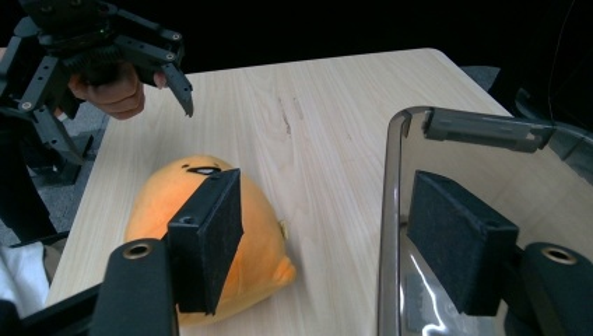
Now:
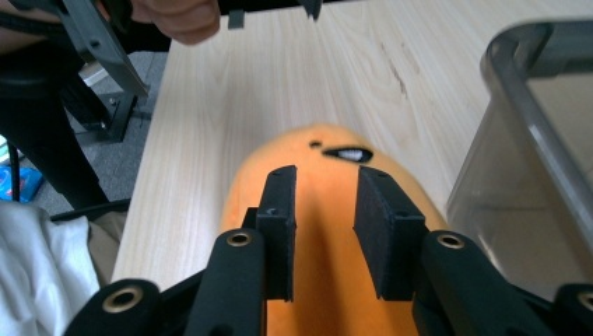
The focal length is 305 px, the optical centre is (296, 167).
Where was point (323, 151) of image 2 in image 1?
[187, 169]
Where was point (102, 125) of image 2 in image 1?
[54, 168]
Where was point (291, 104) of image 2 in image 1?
[206, 143]
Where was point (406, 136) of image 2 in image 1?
[285, 163]
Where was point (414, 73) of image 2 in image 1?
[299, 119]
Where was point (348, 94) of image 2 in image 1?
[249, 135]
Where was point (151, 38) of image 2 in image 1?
hidden
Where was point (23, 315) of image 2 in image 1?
out of view
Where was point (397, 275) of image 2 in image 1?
on the gripper
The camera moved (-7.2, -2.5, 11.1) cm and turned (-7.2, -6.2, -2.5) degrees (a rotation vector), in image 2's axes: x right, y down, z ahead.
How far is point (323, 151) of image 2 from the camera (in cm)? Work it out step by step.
In image 1: (187, 169)
Lens distortion: small
Without the rotation = (187, 169) rotated by (7.2, 6.2, 2.5) degrees = (223, 127)
Parallax in x = 223 - 323 = -100 px
Pixels from centre = 223 - 296 = -73 px
Depth = (focal length * move right - pixels from centre * move ahead) / parallax = (305 * (-7.2) - (-73) * 11.1) / (-100) = (-2196 - (-810.3)) / (-100) = -1385.7 / (-100) = 13.9 cm
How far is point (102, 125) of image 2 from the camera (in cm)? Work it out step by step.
In image 1: (54, 168)
Lens distortion: small
Without the rotation = (54, 168) rotated by (7.2, 6.2, 2.5) degrees = (103, 122)
Parallax in y = 122 - 125 = -3 px, too small to triangulate
Estimated depth: about 123.2 cm
